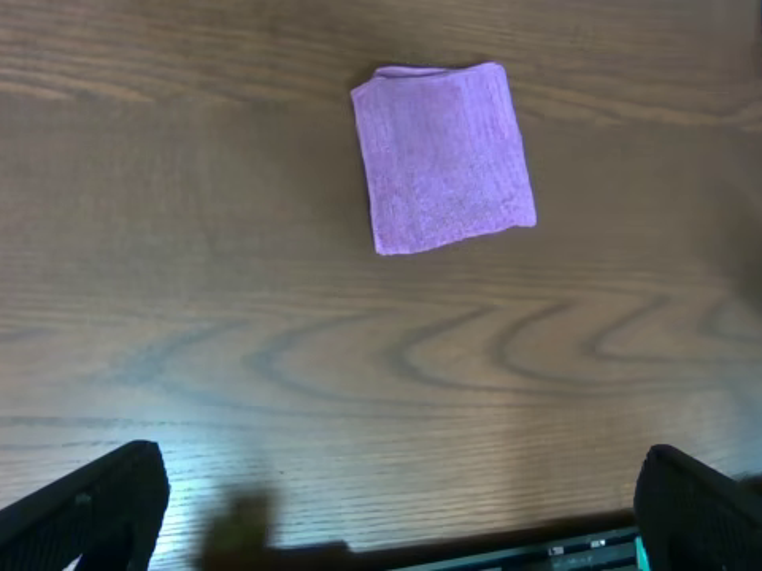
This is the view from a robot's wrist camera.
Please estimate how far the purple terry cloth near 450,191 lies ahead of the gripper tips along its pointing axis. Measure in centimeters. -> The purple terry cloth near 450,191: 37 centimeters.
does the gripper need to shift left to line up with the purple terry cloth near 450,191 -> no
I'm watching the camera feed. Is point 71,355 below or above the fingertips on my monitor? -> Point 71,355 appears above the fingertips in the photo.
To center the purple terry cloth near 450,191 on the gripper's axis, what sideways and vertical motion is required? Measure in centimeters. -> It's 5 centimeters right and 5 centimeters down in the gripper's frame.
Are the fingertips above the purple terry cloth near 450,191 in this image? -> No.
